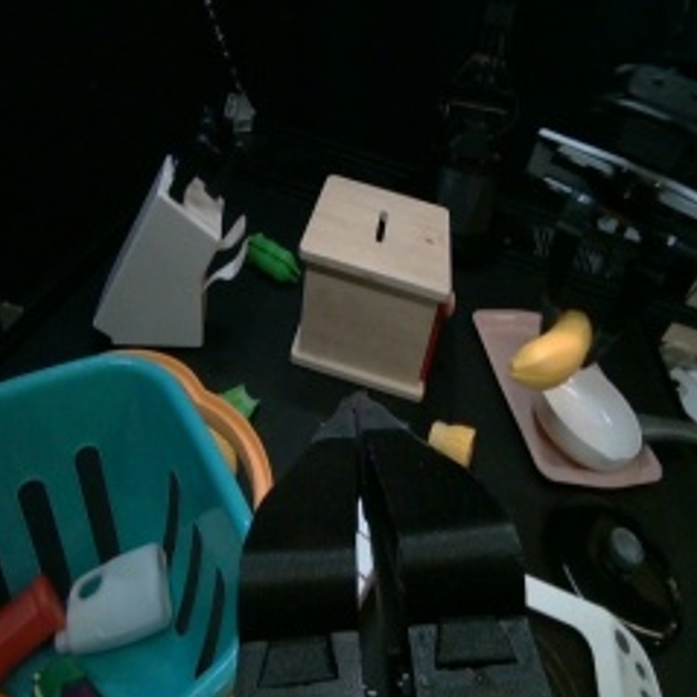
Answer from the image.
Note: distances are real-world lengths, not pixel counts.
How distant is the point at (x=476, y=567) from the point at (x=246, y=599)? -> 3.3 centimeters
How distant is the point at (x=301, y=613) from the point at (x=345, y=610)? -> 0.6 centimeters
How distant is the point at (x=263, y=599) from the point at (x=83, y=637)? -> 29.6 centimeters
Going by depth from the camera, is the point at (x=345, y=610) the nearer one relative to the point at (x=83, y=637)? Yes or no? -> Yes
